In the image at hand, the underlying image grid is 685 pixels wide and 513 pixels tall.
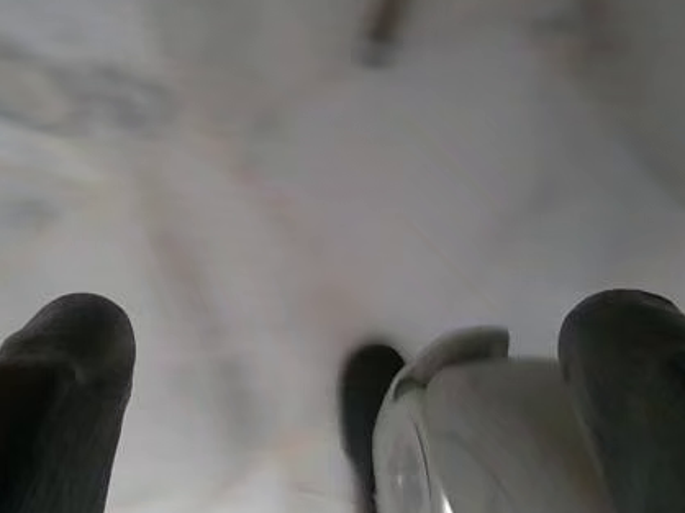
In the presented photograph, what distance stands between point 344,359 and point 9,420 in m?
0.549

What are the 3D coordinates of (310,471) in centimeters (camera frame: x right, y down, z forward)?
(-2.9, 19.5, 60.0)

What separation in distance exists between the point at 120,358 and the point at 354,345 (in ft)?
1.718

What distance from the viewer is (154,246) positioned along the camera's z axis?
0.613 meters

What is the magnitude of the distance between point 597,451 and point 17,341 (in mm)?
77

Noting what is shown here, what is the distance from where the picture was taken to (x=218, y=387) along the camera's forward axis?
0.607 m

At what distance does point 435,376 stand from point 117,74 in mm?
489

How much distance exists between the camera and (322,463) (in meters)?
0.600

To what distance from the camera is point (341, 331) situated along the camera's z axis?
0.610m

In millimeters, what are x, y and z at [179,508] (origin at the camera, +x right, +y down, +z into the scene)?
(-150, 233, 600)

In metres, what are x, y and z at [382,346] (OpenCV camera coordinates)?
(0.036, 0.082, 0.608)

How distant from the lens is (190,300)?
2.006 ft

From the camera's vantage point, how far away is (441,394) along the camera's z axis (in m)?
0.243

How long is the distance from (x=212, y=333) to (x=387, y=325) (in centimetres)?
16.0

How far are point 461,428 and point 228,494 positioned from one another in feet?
1.442

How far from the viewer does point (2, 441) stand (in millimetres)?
62

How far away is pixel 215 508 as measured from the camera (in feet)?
1.967

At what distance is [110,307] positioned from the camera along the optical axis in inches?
3.82
